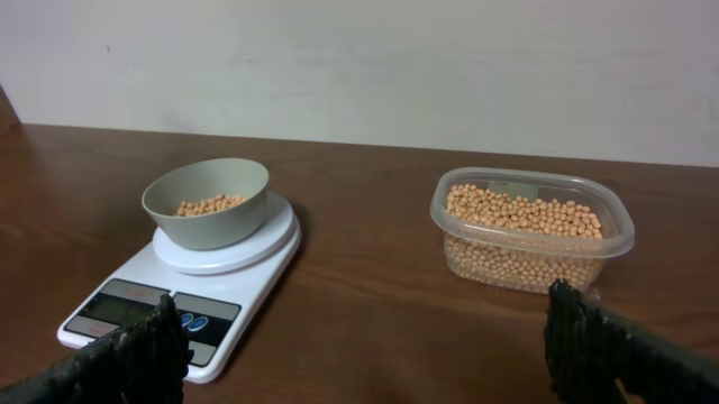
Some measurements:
1. How far is the spot at pixel (202,354) located from the spot at pixel (49,290) in centimetres? Say it as you would aloud.
twenty-two centimetres
2. Estimate the distance between the camera and the spot at pixel (269,148). In centimetres, please. Say it as you would aloud.
sixty-five centimetres
3. Between the spot at pixel (202,354) and the spot at pixel (49,290), what's closest to the camera?
the spot at pixel (202,354)
